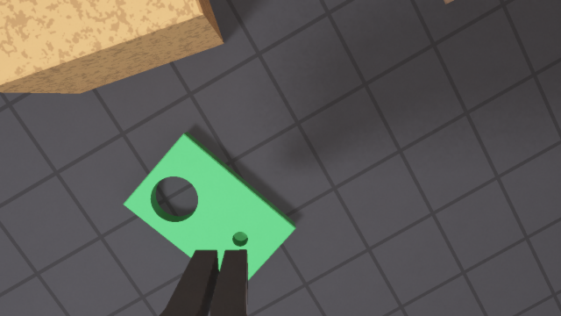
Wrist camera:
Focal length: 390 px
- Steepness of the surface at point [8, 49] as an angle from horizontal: 0 deg
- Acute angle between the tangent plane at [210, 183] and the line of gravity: 90 deg
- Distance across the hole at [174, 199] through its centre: 0.02 meters
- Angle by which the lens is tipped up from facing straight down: 9 deg
